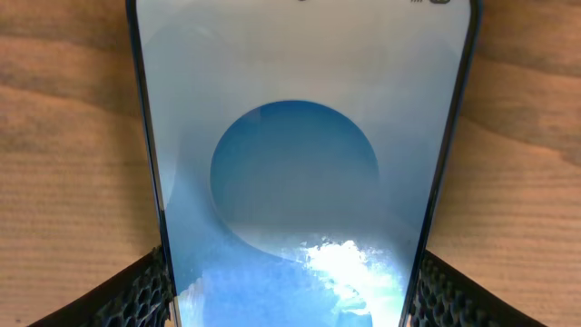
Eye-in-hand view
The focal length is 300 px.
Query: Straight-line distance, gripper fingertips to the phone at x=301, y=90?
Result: 0.057 meters.
